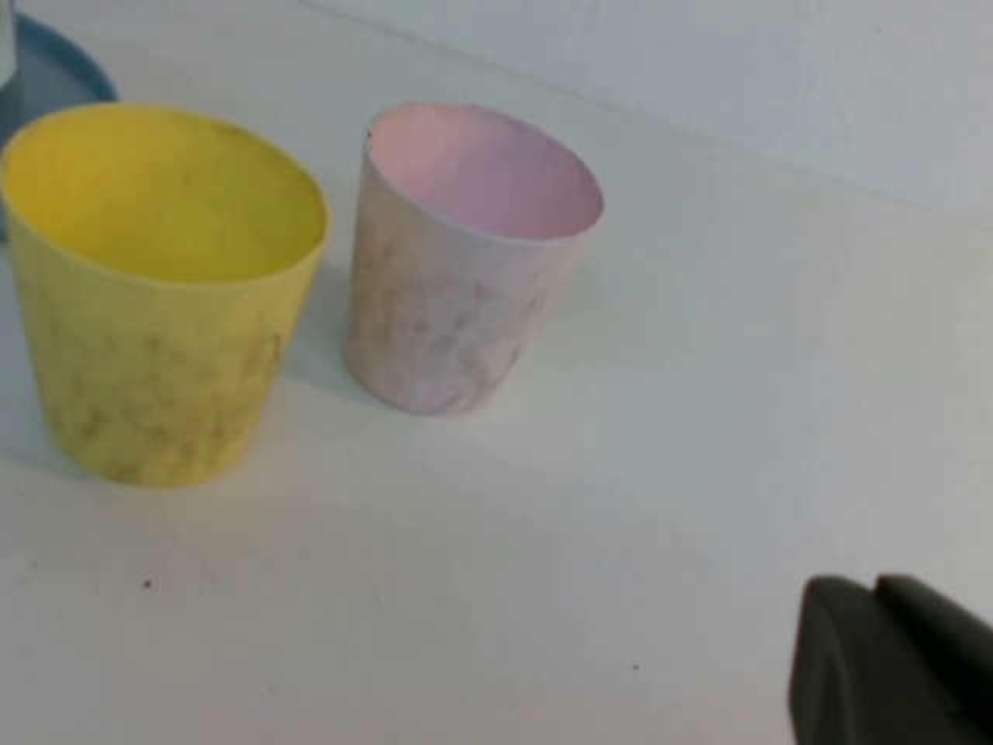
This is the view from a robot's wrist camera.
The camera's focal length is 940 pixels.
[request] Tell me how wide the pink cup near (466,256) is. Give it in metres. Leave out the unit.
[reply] 0.080
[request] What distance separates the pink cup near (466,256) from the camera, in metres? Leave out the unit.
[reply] 0.311
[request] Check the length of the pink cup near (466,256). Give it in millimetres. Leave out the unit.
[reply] 121
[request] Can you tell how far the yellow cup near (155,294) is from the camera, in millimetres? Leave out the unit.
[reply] 242
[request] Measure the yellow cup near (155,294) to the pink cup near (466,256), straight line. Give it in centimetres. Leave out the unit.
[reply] 10.5
